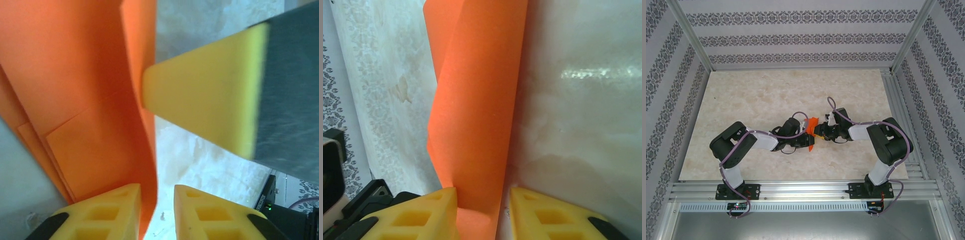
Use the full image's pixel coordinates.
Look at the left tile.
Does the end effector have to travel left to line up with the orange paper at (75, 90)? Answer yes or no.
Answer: Yes
